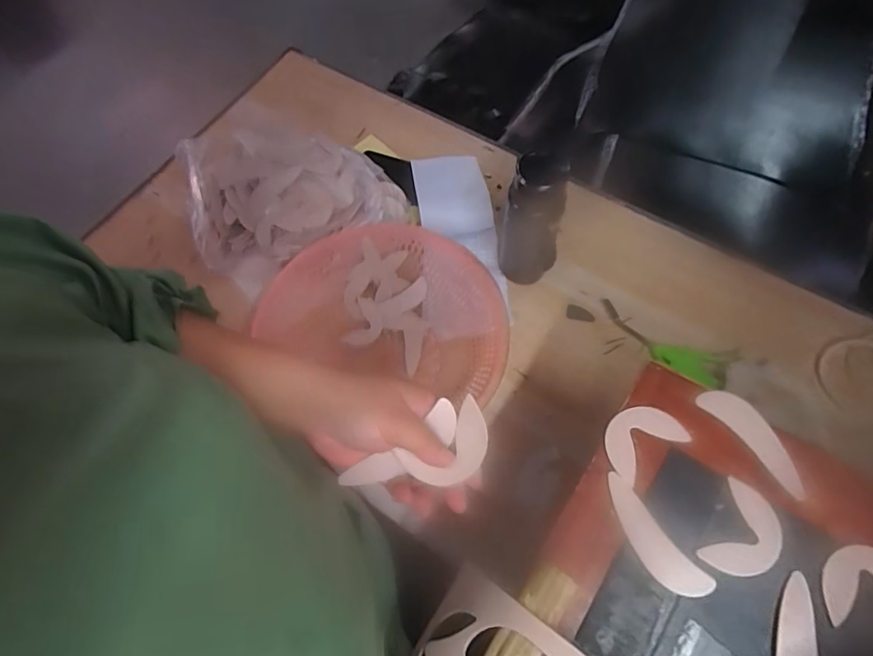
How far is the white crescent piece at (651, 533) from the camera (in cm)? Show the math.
Edges: (608, 475), (712, 592)
Physical span ≈ 12.0 cm
Span in the image = √((712 - 608)² + (592 - 475)²) = 157 px
Focal length ≈ 510 px
Distance = focal length · physical span / span in the image = 510 · 12.0 / 157 = 39.0 cm
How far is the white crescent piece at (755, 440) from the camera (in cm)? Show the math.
Edges: (698, 395), (804, 496)
Physical span ≈ 12.2 cm
Span in the image = √((804 - 698)² + (496 - 395)²) = 146 px
Distance = focal length · physical span / span in the image = 510 · 12.2 / 146 = 42.6 cm
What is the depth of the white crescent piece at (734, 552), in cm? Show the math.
Edges: (758, 492), (724, 573)
Physical span ≈ 6.7 cm
Span in the image = √((758 - 724)² + (573 - 492)²) = 88 px
Distance = focal length · physical span / span in the image = 510 · 6.7 / 88 = 38.8 cm
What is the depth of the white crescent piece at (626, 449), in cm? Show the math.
Edges: (613, 469), (676, 419)
Physical span ≈ 6.7 cm
Span in the image = √((676 - 613)² + (469 - 419)²) = 80 px
Distance = focal length · physical span / span in the image = 510 · 6.7 / 80 = 42.7 cm
